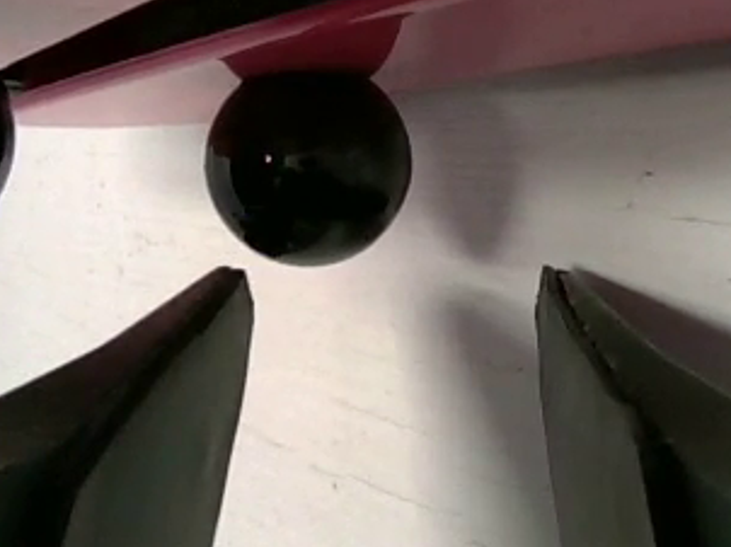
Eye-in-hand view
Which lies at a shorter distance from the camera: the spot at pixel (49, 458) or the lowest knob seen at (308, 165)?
The spot at pixel (49, 458).
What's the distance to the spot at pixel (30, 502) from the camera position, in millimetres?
74 mm.
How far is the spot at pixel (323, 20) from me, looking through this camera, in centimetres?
9.5 cm.
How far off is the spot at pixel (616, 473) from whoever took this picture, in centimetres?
9.2 cm.
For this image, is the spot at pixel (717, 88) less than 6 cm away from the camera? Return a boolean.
False
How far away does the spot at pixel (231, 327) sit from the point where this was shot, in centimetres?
14.1 cm.
